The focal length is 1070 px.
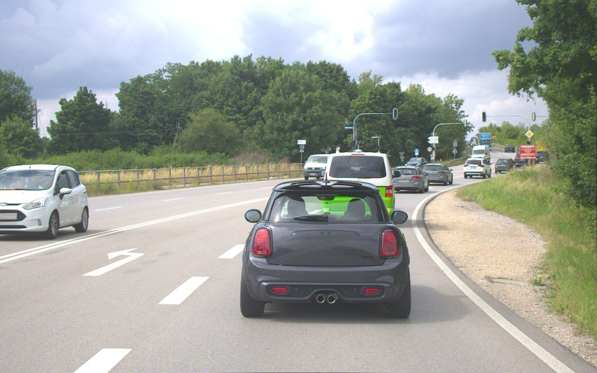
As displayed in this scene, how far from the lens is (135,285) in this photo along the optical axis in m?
13.9

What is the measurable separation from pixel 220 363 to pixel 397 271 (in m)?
2.39

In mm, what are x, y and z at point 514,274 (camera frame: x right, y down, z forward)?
(3360, 1411, 16395)

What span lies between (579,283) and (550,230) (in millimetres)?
16658

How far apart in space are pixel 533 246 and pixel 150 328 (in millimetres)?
14587

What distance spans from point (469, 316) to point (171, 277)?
5.22 metres

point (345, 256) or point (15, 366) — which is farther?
point (345, 256)

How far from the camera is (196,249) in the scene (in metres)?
19.7

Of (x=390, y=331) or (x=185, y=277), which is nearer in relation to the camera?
(x=390, y=331)

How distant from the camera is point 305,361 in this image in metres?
8.55

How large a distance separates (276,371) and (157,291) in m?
5.41

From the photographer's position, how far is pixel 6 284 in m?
13.9

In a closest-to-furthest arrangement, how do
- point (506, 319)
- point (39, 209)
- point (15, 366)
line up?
point (15, 366) < point (506, 319) < point (39, 209)

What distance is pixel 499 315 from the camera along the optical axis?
37.3 feet

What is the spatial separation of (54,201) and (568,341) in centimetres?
1495

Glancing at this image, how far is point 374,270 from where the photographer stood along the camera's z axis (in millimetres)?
10087

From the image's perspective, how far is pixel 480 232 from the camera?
26950mm

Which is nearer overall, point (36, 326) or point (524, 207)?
point (36, 326)

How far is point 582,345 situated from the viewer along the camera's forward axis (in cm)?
964

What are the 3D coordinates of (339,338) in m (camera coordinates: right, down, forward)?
(0.39, 1.42, 9.74)

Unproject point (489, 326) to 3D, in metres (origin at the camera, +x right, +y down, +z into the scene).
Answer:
(1.89, 1.40, 10.46)

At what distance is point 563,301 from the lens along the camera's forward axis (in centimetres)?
1264

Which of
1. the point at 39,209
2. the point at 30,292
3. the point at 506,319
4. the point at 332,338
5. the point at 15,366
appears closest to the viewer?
the point at 15,366
